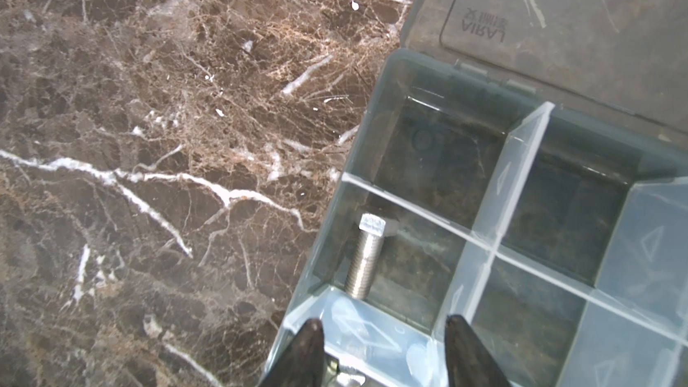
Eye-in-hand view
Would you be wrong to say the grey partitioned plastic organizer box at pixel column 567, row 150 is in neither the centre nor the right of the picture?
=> yes
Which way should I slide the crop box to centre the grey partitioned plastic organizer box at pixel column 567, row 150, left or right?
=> right
